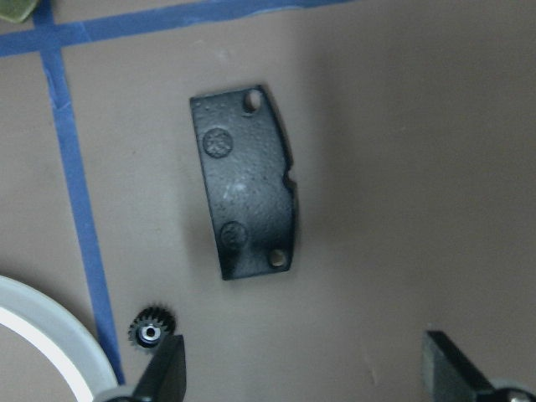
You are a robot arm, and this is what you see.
Prompt: Determine if the small black toothed bearing gear near column 153, row 324 is positioned left of the end effector. Write 1 for yes and 0 for no.
Response: 1

Prompt: Looking down the gripper's axis, how far ahead of the tips is the small black toothed bearing gear near column 153, row 324? Give it in centimeters.
Response: 3.9

